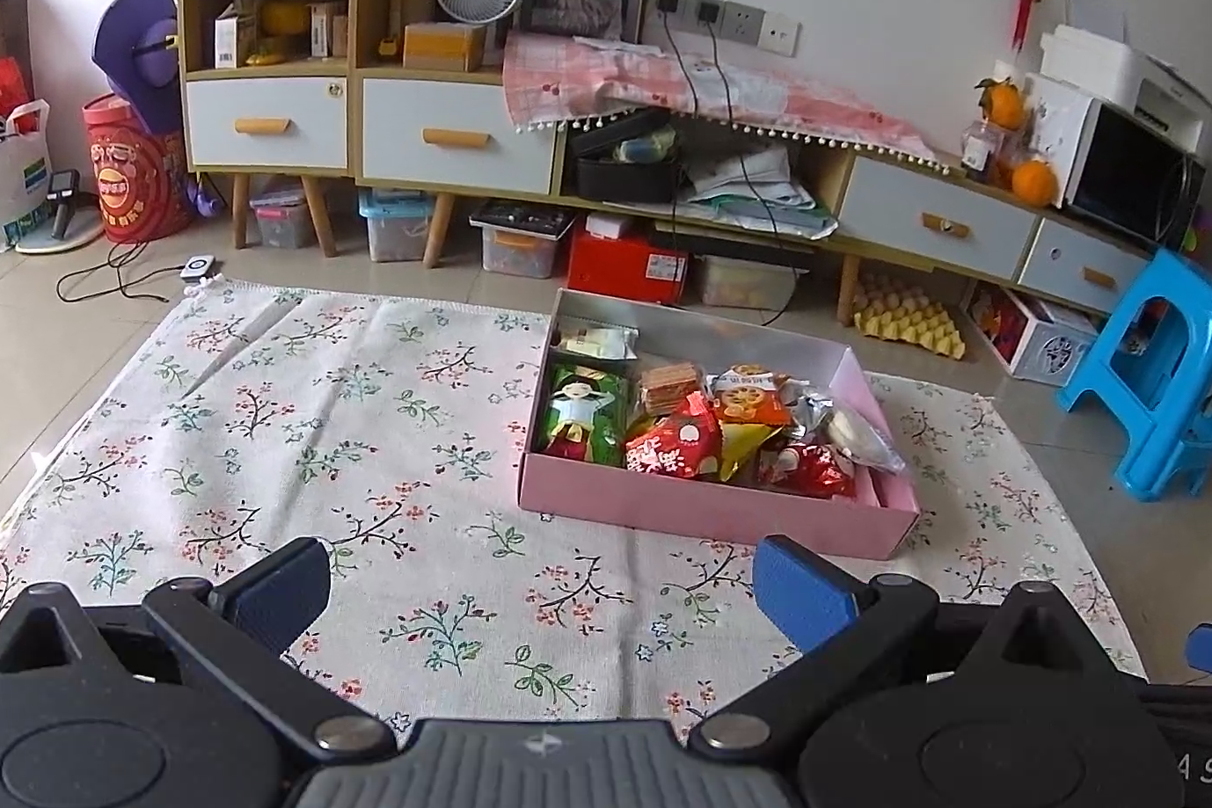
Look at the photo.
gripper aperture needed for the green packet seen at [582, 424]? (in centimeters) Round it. 5 centimeters
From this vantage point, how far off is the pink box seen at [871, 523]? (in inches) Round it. 14 inches
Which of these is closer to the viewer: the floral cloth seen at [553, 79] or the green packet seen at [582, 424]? the green packet
